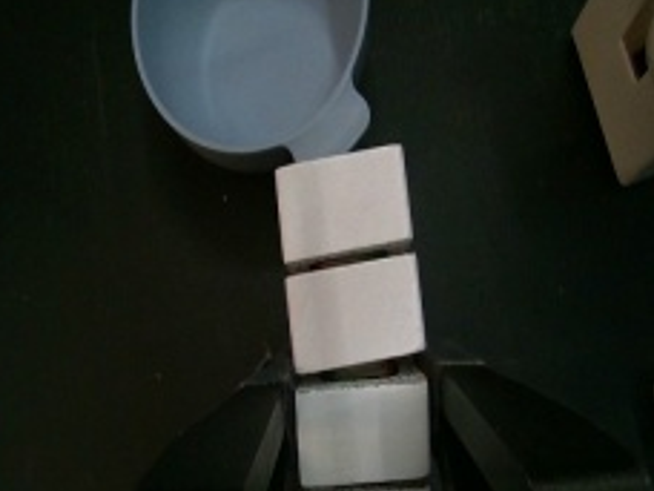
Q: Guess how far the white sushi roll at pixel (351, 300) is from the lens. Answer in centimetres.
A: I'd estimate 11.3cm.
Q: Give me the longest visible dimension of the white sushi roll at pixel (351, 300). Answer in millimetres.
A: I'd put the white sushi roll at pixel (351, 300) at 33mm.
